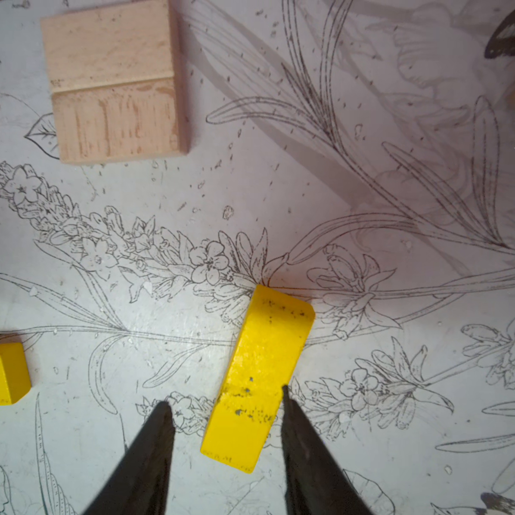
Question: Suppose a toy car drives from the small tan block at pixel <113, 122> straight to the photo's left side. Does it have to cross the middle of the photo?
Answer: no

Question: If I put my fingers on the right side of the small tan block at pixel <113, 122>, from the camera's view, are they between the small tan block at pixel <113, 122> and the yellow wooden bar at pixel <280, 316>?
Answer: yes

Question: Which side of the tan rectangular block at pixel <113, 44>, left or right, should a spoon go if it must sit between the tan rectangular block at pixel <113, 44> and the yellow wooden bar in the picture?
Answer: right

